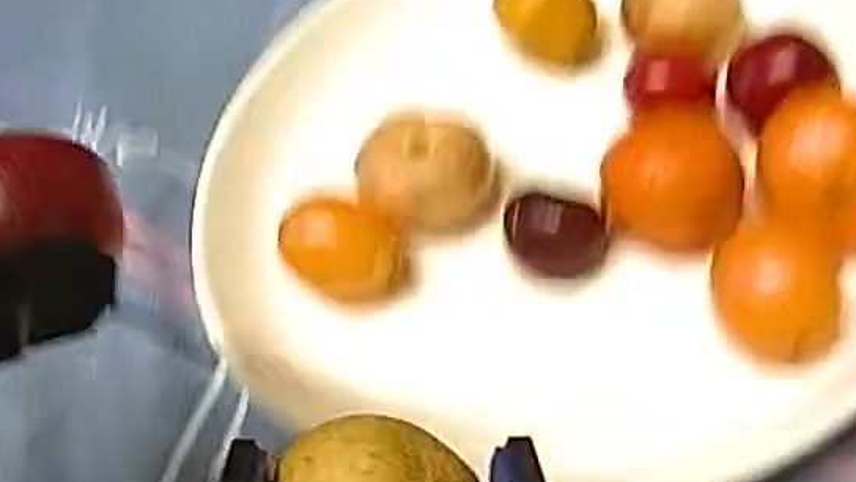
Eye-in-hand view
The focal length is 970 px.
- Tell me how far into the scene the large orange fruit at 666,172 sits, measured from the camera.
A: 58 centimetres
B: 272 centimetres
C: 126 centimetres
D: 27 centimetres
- D: 27 centimetres
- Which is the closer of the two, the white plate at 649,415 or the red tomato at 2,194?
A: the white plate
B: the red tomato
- B: the red tomato
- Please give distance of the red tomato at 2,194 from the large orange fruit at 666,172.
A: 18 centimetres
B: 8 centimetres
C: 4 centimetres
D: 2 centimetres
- A: 18 centimetres
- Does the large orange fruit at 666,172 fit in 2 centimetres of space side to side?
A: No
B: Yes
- A: No
